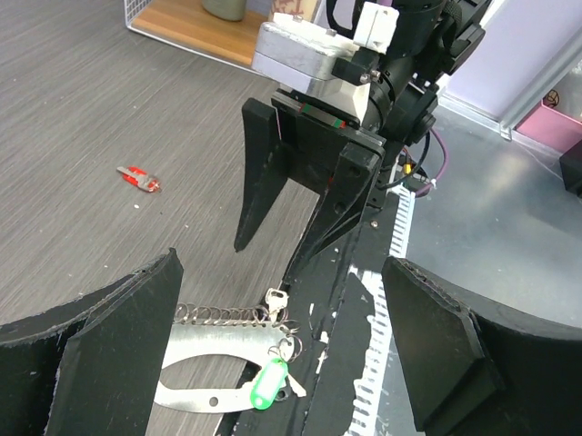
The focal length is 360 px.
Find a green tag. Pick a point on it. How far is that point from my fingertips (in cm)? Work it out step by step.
Where the fingertips would meet: at (283, 263), depth ~ 14.9 cm
Green tag: at (271, 376), depth ~ 33.6 cm
Ahead = object depth - fingertip depth = 33.6 - 14.9 = 18.7 cm
Right of the fingertips ~ -1.6 cm
Down from the fingertips ~ 13.0 cm
Distance = sqrt(ahead**2 + right**2 + down**2) = sqrt(18.7**2 + (-1.6)**2 + 13.0**2) = 22.8 cm
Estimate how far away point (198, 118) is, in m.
0.522
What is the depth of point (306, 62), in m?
0.170
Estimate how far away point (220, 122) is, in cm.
53.1
